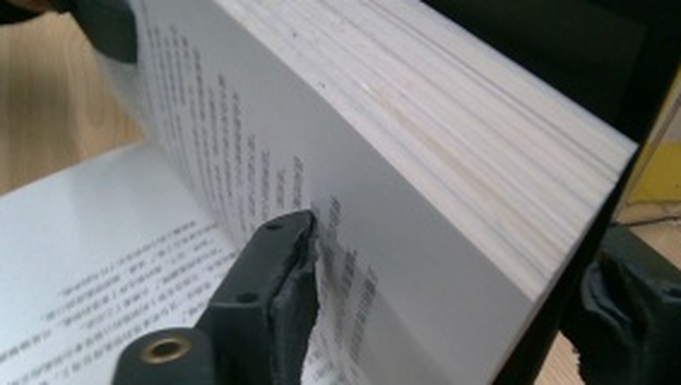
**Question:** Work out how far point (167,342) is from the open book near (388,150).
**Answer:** About 4.7 centimetres apart.

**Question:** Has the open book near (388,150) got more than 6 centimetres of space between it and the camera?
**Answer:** yes

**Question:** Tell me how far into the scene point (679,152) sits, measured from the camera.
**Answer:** Point (679,152) sits about 23.5 centimetres away.

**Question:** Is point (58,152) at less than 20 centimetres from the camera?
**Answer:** no

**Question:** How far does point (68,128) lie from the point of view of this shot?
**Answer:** About 30.8 centimetres.

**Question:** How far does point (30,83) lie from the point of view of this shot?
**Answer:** That's 33.8 centimetres.

